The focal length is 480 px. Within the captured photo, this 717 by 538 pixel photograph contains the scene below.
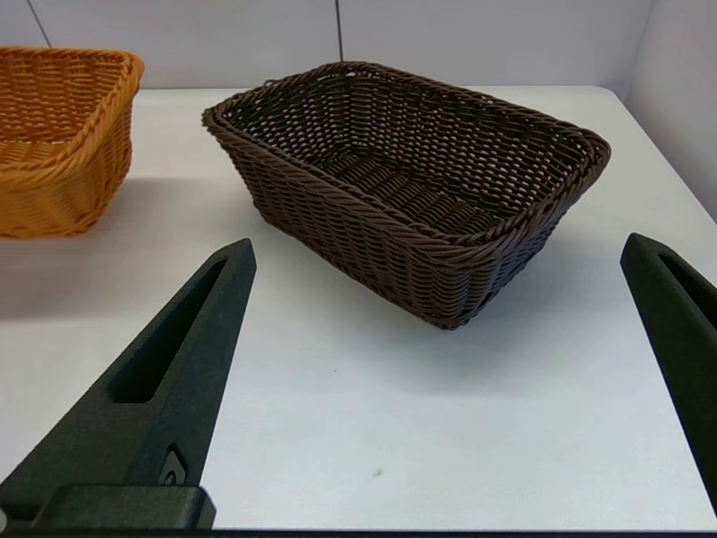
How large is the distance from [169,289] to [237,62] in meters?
0.45

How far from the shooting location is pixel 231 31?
720 mm

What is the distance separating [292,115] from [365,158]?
0.337ft

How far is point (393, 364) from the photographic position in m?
0.37

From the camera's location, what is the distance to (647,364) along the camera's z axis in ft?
1.15

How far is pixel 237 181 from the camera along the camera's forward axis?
1.944 feet

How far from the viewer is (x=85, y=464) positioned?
70 millimetres

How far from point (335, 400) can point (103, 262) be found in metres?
0.29

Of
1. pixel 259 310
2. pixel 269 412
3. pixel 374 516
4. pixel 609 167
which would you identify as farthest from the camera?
pixel 609 167

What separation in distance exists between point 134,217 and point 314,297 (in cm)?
24.8

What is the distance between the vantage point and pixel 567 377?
0.35m

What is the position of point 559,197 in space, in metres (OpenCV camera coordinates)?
(0.144, -0.051, 0.336)

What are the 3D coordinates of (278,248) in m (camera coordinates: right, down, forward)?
(-0.079, -0.020, 0.489)

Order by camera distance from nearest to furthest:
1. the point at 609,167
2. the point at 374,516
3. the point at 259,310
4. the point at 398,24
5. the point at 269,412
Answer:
the point at 374,516 < the point at 269,412 < the point at 259,310 < the point at 609,167 < the point at 398,24

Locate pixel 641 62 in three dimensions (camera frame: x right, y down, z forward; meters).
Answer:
(0.419, -0.306, 0.683)

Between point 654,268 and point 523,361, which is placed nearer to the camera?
point 654,268

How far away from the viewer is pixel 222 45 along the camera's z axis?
0.74 metres

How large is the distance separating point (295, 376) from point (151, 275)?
0.20 m

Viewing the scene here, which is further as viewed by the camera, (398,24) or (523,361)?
(398,24)

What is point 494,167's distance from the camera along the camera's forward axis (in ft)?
1.54

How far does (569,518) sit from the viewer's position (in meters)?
0.28

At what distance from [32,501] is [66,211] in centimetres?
39.3

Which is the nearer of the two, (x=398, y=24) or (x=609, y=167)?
(x=609, y=167)
